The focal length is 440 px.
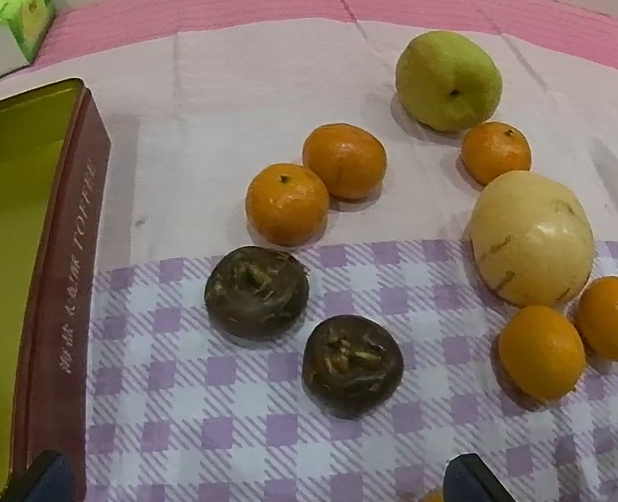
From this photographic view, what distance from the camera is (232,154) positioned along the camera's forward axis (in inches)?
9.77

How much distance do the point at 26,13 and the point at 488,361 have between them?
1.594 ft

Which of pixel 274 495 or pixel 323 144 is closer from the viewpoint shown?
pixel 274 495

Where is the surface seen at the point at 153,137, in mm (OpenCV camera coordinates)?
(-96, -75, 260)

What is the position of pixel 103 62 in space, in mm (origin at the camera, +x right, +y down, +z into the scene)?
(-169, -172, 325)

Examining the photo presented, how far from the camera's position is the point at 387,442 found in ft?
0.52

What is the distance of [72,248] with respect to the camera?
0.585 feet

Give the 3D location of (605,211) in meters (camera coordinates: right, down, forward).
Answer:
(0.196, -0.035, 0.240)

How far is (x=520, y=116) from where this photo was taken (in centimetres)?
28.8

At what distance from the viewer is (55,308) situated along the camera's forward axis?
15.3cm

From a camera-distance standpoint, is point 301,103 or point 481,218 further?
point 301,103

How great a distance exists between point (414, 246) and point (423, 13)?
29.7cm

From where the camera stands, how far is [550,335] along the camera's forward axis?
155 mm

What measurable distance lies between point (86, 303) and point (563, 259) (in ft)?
0.71

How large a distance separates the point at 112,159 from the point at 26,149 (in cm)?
7.5

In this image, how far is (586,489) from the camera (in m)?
0.15

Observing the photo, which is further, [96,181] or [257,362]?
[96,181]

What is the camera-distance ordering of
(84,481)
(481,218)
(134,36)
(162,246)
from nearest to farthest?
(84,481) < (481,218) < (162,246) < (134,36)

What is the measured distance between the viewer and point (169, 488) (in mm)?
145

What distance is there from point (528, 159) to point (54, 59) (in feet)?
1.32

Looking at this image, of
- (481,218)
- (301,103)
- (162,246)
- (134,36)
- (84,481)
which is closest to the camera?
(84,481)

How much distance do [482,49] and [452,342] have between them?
172 mm

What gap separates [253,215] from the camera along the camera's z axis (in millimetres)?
200
